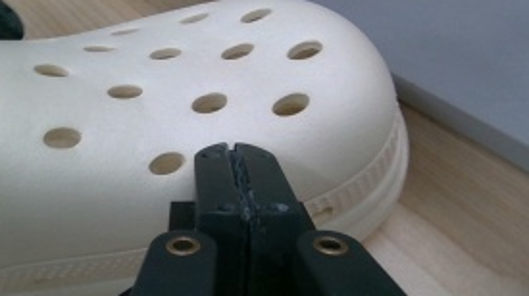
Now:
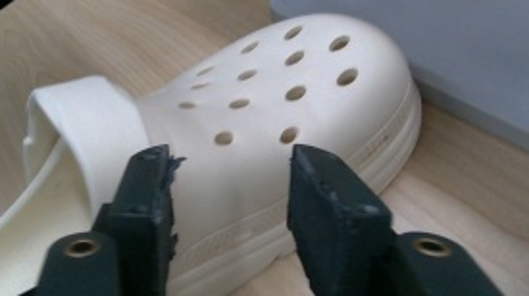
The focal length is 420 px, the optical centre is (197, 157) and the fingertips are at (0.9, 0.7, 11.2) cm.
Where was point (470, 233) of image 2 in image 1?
[437, 263]
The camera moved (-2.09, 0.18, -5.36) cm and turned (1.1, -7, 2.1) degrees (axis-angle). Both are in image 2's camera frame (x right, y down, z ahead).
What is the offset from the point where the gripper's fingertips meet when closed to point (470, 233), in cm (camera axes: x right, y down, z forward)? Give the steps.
Same point in image 1: (437, 263)
Lens distortion: small
Without the rotation = (437, 263) rotated by (-1.1, 7, -2.1) degrees = (516, 270)
Disparity in x = 516 - 470 = 46 px
Pixels from centre = 516 - 197 = 319 px
Depth = (focal length * move right - pixels from centre * move ahead) / disparity = (420 * (-2.09) - 319 * (-5.36)) / 46 = (-877.8 - (-1709.84)) / 46 = 832.04 / 46 = 18.1 cm
Right of the camera = (x - centre x) * depth / focal length = (470 - 197) * 18.1 / 420 = 11.8 cm
Down from the camera = (y - centre y) * depth / focal length = (233 - 157) * 18.1 / 420 = 3.3 cm
Offset = (right, down, depth) - fingertips = (11.8, 3.3, 18.1) - (0.9, 0.7, 11.2) = (10.9, 2.6, 6.9) cm
If I closed now, would that point be between the fingertips? no
